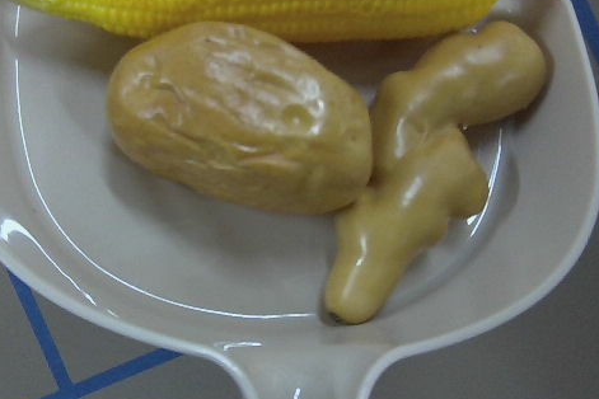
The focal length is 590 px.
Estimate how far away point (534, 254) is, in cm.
18.9
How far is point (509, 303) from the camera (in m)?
0.17
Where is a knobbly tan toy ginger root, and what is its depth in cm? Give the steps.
Pixel: (475, 79)
Edges: (344, 322), (493, 23)
Span in the image = √((493 - 344)² + (322 - 23)²) = 334 px
Physical span ≈ 11.6 cm
Depth = focal length · physical span / span in the image = 590 · 11.6 / 334 = 20.5 cm
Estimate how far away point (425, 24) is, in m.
0.21
